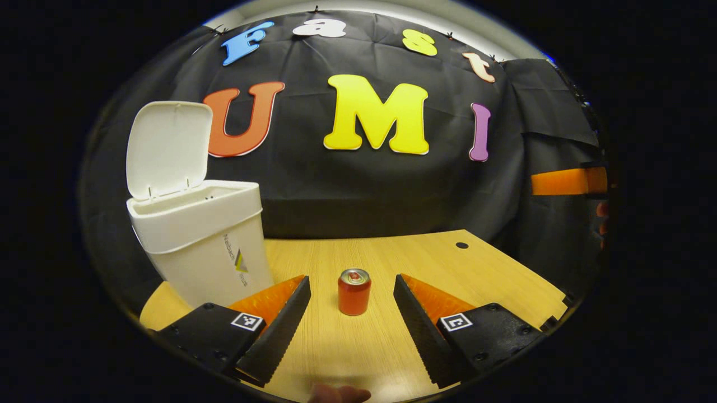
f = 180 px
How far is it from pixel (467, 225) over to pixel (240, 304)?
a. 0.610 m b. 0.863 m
b
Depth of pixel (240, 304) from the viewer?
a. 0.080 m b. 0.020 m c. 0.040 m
a
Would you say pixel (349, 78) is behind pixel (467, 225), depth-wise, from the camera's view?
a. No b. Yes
a
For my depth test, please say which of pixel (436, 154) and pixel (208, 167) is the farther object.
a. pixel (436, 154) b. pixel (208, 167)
a
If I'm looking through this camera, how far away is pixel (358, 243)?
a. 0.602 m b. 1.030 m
a
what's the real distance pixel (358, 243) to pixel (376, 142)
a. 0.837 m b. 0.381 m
b
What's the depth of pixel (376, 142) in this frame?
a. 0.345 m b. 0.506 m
b
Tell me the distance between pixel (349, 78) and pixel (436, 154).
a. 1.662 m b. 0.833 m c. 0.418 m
c
